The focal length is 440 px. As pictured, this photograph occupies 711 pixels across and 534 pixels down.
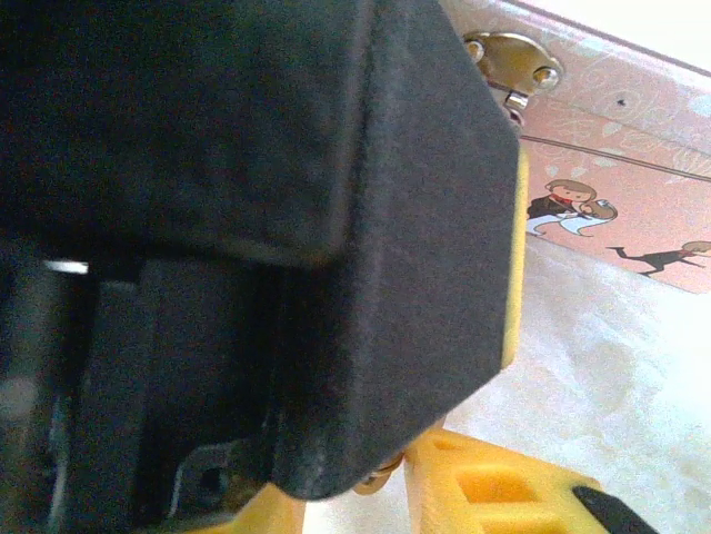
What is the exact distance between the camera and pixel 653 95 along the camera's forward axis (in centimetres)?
9.4

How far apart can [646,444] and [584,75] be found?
0.417 ft

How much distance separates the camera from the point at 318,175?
0.139 feet

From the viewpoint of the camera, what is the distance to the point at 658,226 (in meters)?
0.14

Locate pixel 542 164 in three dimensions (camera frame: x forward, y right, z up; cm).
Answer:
(12.5, 5.4, 3.1)

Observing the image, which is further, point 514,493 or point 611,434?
point 611,434

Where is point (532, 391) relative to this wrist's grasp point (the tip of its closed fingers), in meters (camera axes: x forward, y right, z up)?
(0.057, 0.060, -0.006)

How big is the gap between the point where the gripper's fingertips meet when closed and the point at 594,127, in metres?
0.09

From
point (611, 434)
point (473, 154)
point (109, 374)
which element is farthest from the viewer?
point (611, 434)

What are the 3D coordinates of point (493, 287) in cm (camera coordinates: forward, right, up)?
(6.1, 1.9, -0.2)

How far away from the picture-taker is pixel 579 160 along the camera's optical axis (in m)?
0.12

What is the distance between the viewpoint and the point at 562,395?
15.1 cm

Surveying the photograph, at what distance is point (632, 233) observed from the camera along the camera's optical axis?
143 millimetres

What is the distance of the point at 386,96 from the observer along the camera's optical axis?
0.04m

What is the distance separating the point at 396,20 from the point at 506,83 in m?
0.07

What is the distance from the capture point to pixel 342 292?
1.73 inches

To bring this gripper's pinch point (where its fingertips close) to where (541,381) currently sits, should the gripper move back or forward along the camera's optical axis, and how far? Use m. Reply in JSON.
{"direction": "forward", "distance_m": 0.058}

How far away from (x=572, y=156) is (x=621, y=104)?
2.2cm

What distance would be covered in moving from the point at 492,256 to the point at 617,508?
37mm

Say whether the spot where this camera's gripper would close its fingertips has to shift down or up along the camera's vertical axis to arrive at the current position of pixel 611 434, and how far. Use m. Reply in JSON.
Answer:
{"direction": "down", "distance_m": 0.021}

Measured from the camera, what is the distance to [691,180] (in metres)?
0.12

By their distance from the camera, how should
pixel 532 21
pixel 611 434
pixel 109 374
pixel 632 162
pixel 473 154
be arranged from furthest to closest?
1. pixel 611 434
2. pixel 632 162
3. pixel 532 21
4. pixel 473 154
5. pixel 109 374

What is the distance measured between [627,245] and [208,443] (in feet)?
0.51

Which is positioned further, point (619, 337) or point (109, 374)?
point (619, 337)

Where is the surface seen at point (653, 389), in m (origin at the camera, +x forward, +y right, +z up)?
(0.155, 0.107, -0.042)
